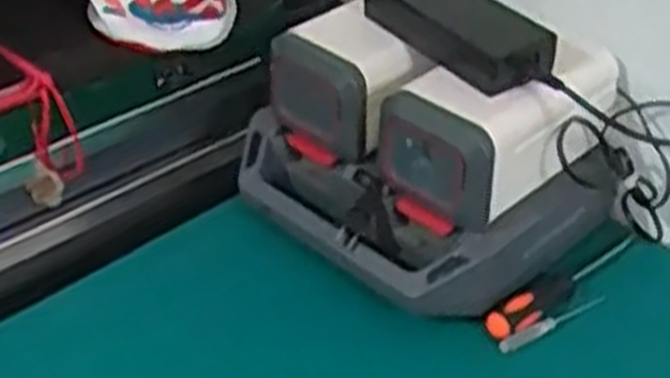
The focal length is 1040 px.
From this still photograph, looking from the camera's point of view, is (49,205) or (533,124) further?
(49,205)

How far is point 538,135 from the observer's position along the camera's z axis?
2.691 ft

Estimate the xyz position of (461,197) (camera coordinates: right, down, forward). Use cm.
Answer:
(9.9, 0.6, 81.2)

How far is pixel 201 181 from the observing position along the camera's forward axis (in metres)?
1.035

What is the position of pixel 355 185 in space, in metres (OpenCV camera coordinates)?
(0.017, -0.003, 0.882)

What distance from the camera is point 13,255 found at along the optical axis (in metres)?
0.928

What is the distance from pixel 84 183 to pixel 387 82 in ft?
0.966

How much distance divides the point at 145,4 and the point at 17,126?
16.9 centimetres

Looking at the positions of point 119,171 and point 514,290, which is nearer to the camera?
point 514,290

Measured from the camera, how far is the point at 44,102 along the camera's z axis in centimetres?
85.5

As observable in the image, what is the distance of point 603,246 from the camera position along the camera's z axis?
3.002 feet

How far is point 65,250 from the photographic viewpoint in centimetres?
96.0

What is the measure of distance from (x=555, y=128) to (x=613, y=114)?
8.8 centimetres

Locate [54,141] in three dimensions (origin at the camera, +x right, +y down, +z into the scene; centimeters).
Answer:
(-23.9, -4.0, 88.6)

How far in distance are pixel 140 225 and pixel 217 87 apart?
0.505 ft

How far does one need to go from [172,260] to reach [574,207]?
0.345 metres

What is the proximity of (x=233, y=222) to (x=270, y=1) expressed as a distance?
23.5 cm

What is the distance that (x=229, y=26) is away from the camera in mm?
962

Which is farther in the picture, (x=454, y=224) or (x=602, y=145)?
(x=602, y=145)

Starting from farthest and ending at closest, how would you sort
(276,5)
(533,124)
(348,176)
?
(276,5) → (348,176) → (533,124)

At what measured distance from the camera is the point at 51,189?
914mm

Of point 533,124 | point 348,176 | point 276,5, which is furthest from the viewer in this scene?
point 276,5

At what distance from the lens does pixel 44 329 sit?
838mm
